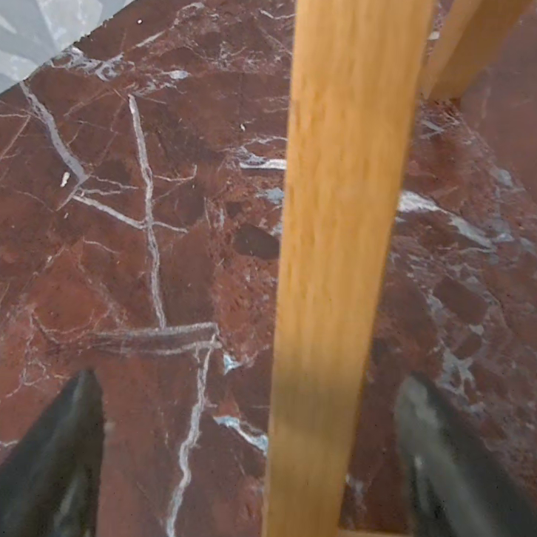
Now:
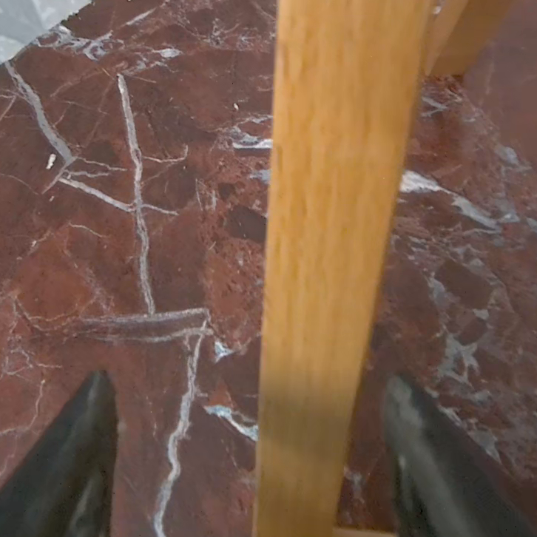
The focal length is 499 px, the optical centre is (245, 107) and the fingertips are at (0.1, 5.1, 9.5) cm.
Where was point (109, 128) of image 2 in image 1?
[121, 147]
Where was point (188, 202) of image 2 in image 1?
[197, 219]
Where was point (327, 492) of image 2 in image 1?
[332, 494]
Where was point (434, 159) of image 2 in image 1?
[432, 180]
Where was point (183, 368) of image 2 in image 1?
[193, 380]
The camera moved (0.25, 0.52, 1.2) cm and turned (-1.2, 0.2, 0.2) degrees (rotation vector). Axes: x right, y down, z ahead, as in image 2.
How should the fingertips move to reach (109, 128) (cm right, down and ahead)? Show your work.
Same point in image 1: (121, 147)
Lens distortion: small
Corrected for the turn = (121, 147) rotated by (1.2, -0.2, -0.2) degrees = (119, 137)
Disparity in x = 119 - 109 = 10 px
Pixels from centre = 119 - 245 = -126 px
Depth = (focal length · move right - pixels from centre · move ahead) / disparity = (499 · 0.25 - (-126) · 1.2) / 10 = (124.75 - (-151.2)) / 10 = 275.95 / 10 = 27.6 cm
Right of the camera = (x - centre x) · depth / focal length = (109 - 245) · 27.6 / 499 = -7.5 cm
Down from the camera = (y - centre y) · depth / focal length = (128 - 107) · 27.6 / 499 = 1.2 cm
From the fingertips = (right, down, depth) - fingertips = (-7.5, 1.2, 27.6) - (0.1, 5.1, 9.5) = (-7.6, -3.9, 18.1) cm
Is that point where the fingertips would close? no
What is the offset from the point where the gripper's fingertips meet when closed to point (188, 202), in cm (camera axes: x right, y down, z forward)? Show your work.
Same point in image 1: (197, 219)
Lens distortion: small
Corrected for the turn = (197, 219) rotated by (1.2, -0.2, -0.2) degrees = (196, 208)
Disparity in x = 196 - 188 = 8 px, too small to triangulate
Estimated depth ≈ 24.2 cm
Right of the camera ≈ -2.7 cm
Down from the camera ≈ 4.3 cm
From the fingertips = (right, down, depth) - fingertips = (-2.7, 4.3, 24.2) - (0.1, 5.1, 9.5) = (-2.8, -0.8, 14.7) cm
Is that point where the fingertips would close? no
